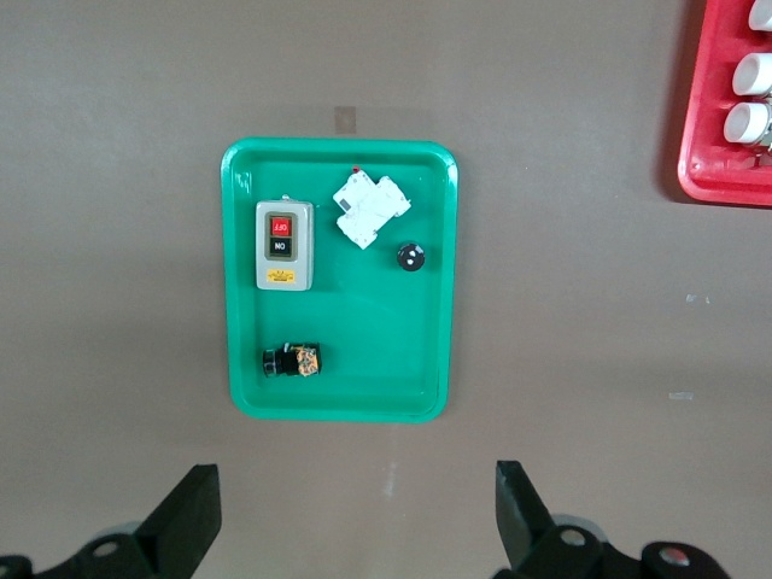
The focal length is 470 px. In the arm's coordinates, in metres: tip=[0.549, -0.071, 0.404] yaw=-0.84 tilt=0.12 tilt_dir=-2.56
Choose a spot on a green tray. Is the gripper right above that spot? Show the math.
Green tray: pixel (241, 386)
Spot straight below the gripper: (387, 275)
Offset right in the image: about -0.178 m
Offset up in the image: about -0.129 m
Image right, in the arm's axes = (cos(yaw), sin(yaw)) = (cos(-0.84), sin(-0.84)) = (0.667, -0.745)
Image up, in the arm's axes = (-sin(yaw), cos(yaw)) = (0.745, 0.667)
Move = offset right * image right + offset up * image up = -0.178 * (0.667, -0.745) + (-0.129) * (0.745, 0.667) = (-0.215, 0.047) m
Target = tip + move = (0.549, -0.071) + (-0.215, 0.047) = (0.334, -0.024) m
Distance to move = sqrt((-0.215)^2 + 0.047^2) = 0.220 m
Lined up (within 0.02 m)? 0.220 >= 0.02, so no
